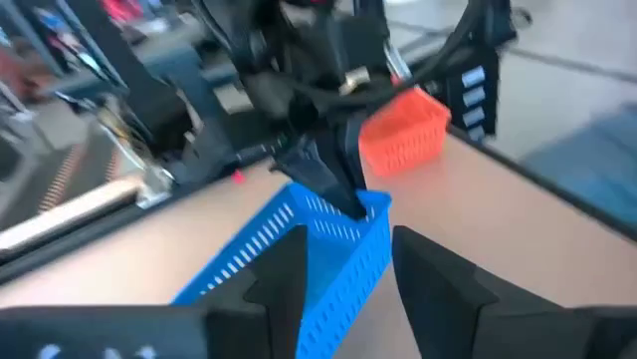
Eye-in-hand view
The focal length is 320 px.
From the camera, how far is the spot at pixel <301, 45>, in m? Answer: 0.216
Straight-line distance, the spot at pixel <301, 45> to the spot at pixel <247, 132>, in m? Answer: 0.071
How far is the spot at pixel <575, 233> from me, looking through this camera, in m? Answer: 0.286
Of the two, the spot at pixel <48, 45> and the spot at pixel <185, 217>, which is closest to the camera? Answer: spot at pixel <185, 217>
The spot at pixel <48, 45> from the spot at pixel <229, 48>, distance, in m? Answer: 0.887
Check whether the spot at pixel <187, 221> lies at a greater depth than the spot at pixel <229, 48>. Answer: Yes.
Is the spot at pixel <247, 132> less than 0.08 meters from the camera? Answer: No.
